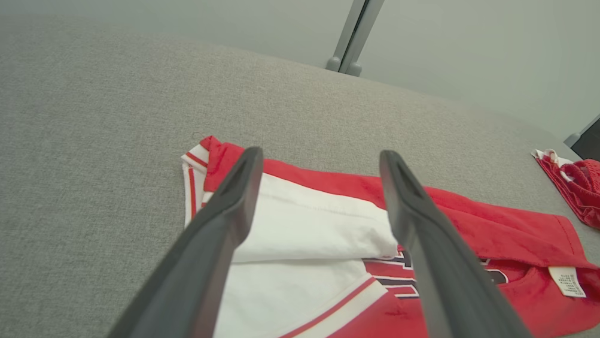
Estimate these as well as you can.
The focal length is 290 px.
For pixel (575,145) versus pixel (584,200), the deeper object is pixel (575,145).
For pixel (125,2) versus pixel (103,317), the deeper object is pixel (125,2).
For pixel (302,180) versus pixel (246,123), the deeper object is pixel (246,123).
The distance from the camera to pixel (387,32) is 0.809 m.
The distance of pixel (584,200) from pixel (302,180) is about 0.442 m.
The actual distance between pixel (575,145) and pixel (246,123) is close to 1.398 m.
